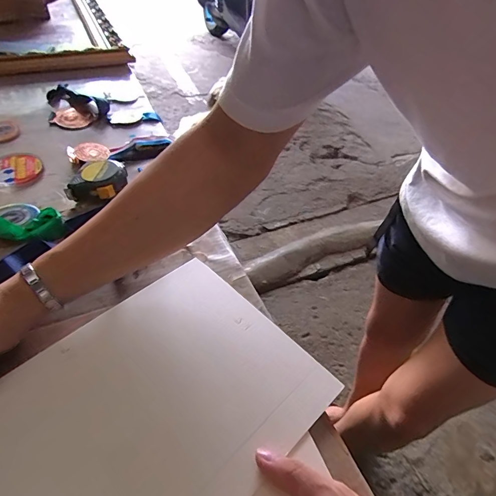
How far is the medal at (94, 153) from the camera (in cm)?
54.5
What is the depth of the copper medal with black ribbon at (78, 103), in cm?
63.4
